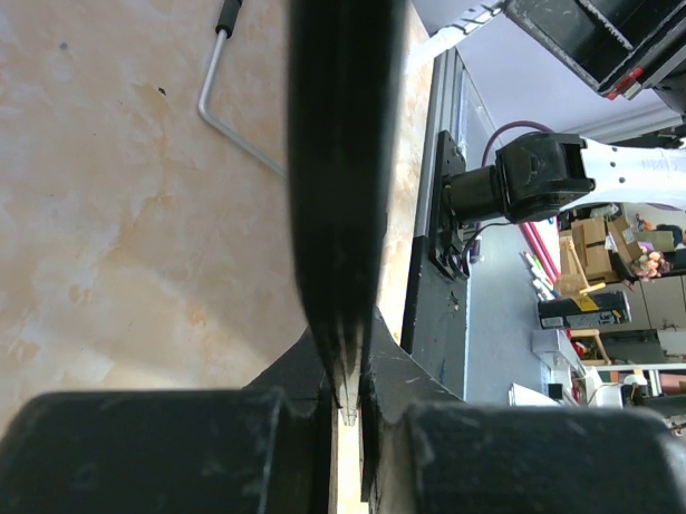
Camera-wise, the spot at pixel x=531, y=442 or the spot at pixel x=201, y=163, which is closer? Looks like the spot at pixel x=531, y=442.
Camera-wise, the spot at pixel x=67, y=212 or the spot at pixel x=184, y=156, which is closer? Looks like the spot at pixel x=67, y=212.
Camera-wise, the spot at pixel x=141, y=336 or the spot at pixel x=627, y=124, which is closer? Looks like the spot at pixel x=141, y=336.
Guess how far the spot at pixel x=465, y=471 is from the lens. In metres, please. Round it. 0.03 m, roughly.
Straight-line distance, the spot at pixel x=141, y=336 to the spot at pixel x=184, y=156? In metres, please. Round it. Approximately 0.10 m.
